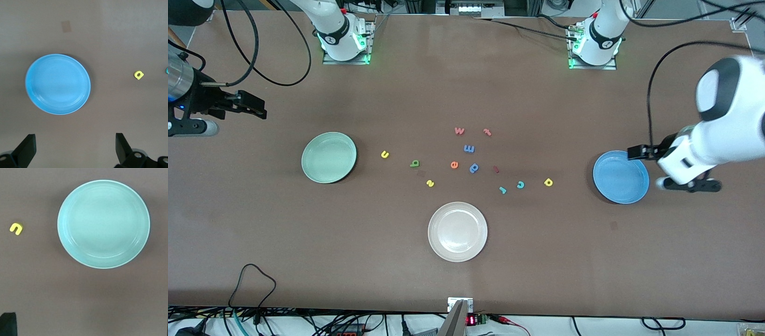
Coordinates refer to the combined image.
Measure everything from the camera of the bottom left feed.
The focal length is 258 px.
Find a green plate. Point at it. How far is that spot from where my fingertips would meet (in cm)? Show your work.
Where the fingertips would meet: pixel (94, 321), depth ~ 16.4 cm
Green plate: pixel (104, 224), depth ~ 57.2 cm
Forward = object depth - fingertip depth = 57.2 - 16.4 = 40.8 cm
Right of the fingertips ~ -0.7 cm
Down from the fingertips ~ -6.7 cm
Distance = sqrt(forward**2 + right**2 + down**2) = sqrt(40.8**2 + (-0.7)**2 + (-6.7)**2) = 41.4 cm
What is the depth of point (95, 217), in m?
0.568
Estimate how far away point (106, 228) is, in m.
0.575
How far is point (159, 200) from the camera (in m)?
0.562
